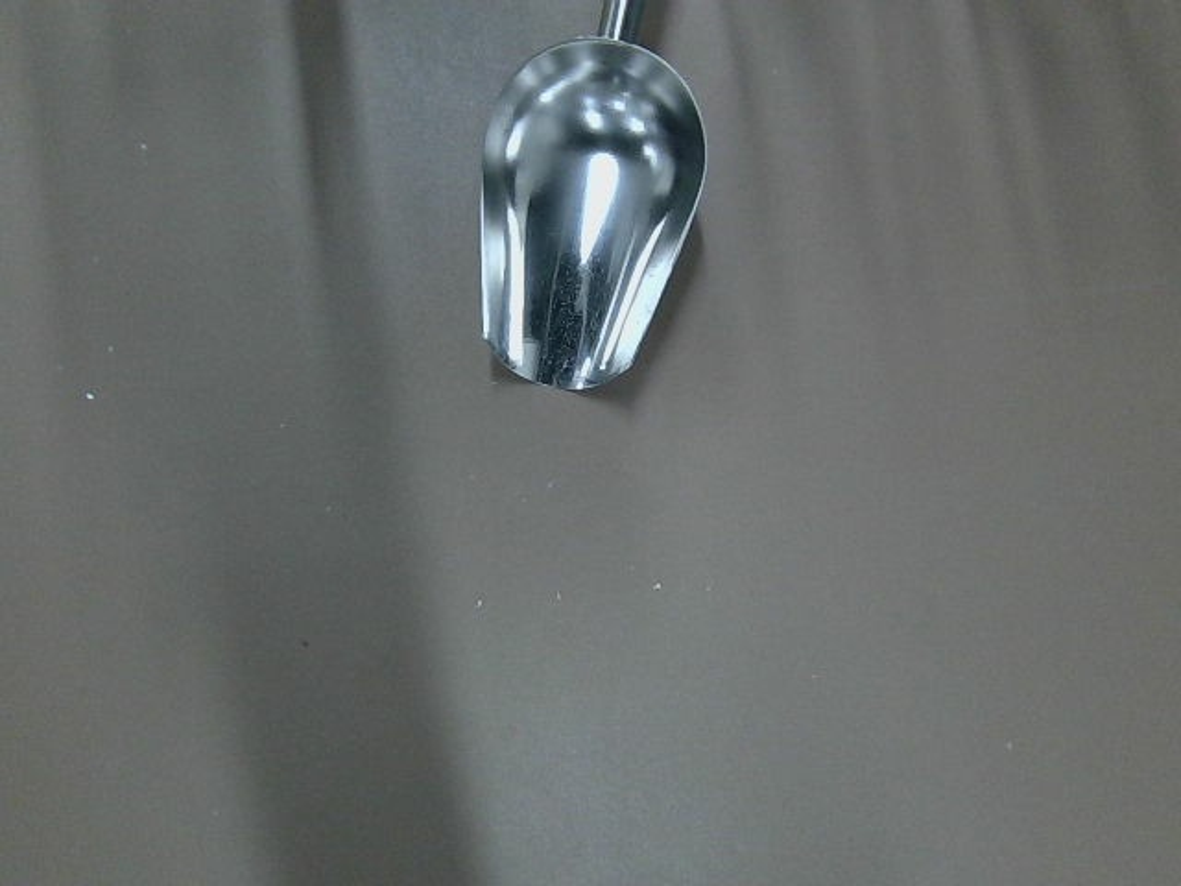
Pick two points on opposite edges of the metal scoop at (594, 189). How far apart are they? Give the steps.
True span: about 14.9 cm
Opposite edges: (594, 37), (594, 386)
Apparent span = 386 - 37 = 349 px
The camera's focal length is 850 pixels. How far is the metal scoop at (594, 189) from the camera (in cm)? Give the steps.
Depth = focal length * true span / apparent span = 850 * 14.9 / 349 = 36.3 cm
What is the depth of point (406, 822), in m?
0.38
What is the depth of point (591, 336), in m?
0.38
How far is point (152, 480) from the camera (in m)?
0.39
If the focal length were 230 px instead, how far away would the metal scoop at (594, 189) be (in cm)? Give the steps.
Depth = focal length * true span / apparent span = 230 * 14.9 / 349 = 9.8 cm
